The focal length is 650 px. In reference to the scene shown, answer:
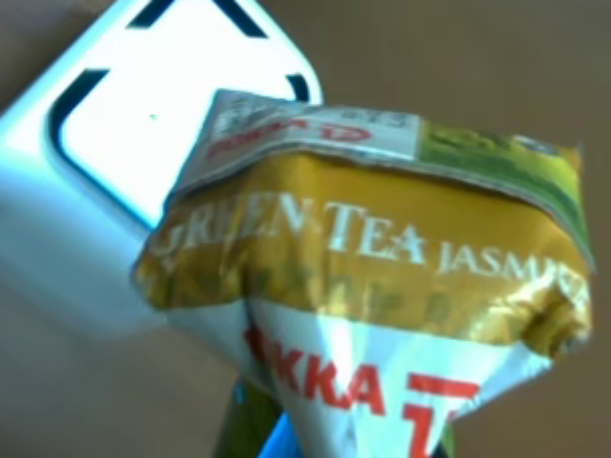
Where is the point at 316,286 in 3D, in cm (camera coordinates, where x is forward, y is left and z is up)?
(7.0, -0.1, -0.6)

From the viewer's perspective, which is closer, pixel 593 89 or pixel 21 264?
pixel 21 264

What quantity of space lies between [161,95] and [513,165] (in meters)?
0.163

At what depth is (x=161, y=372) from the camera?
11.55 inches

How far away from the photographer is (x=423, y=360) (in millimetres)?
69

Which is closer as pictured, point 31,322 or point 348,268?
point 348,268

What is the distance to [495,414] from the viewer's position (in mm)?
470

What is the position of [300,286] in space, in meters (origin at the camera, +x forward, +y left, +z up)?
(0.070, 0.000, -0.006)

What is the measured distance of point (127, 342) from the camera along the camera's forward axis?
0.285m

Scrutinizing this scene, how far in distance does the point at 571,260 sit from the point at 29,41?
258 mm

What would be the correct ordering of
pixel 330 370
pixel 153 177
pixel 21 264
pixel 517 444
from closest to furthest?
pixel 330 370 → pixel 153 177 → pixel 21 264 → pixel 517 444

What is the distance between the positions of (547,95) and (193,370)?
209mm

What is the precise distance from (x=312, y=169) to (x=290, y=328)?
0.76 inches

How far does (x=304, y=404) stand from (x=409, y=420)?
0.011 meters

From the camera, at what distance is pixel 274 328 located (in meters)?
0.071

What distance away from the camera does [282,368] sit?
0.070 meters

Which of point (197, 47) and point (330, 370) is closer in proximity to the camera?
point (330, 370)

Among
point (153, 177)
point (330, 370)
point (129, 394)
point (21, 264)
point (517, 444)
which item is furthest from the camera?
point (517, 444)

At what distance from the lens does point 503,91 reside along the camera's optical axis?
311mm

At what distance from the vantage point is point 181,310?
3.13 inches

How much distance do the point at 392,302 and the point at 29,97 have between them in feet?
0.561

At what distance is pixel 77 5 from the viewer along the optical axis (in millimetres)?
288

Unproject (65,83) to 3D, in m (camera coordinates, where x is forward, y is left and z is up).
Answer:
(0.205, 0.074, 0.045)
